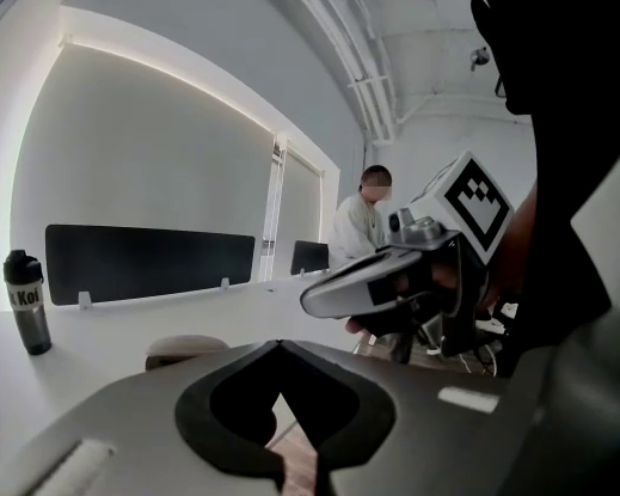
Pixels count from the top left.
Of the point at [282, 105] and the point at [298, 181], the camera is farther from the point at [298, 181].
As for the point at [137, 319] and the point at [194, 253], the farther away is the point at [194, 253].
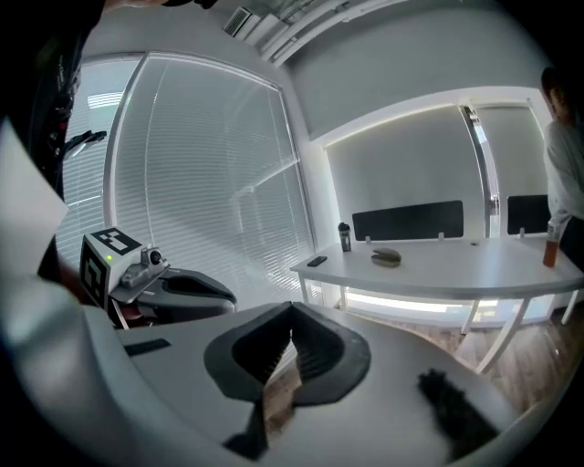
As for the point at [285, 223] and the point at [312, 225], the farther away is the point at [312, 225].
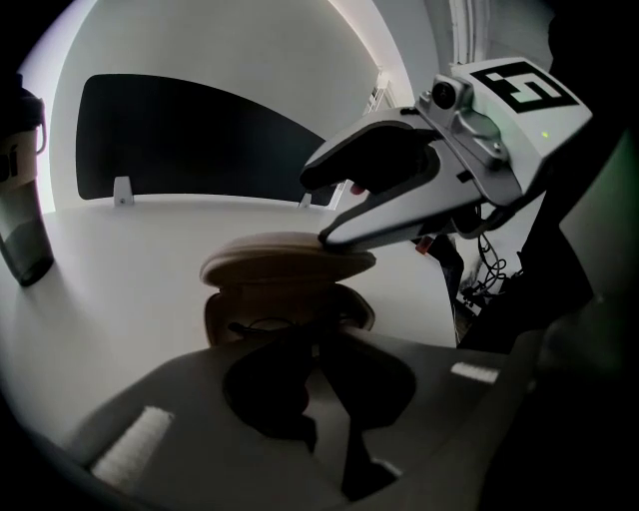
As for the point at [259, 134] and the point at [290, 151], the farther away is the point at [290, 151].
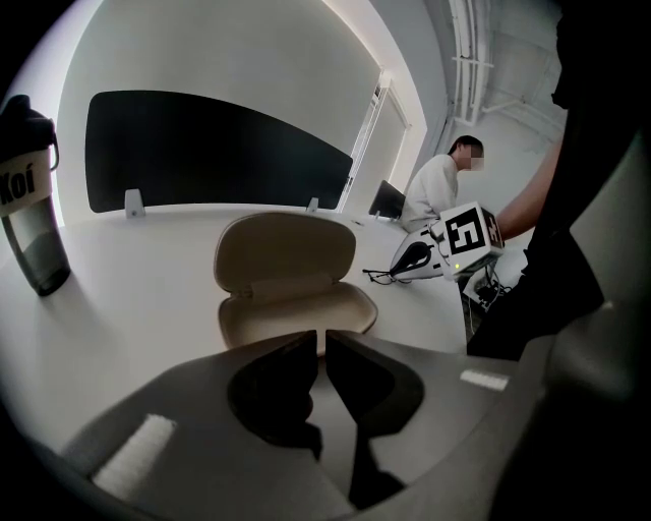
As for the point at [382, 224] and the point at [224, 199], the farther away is the point at [382, 224].
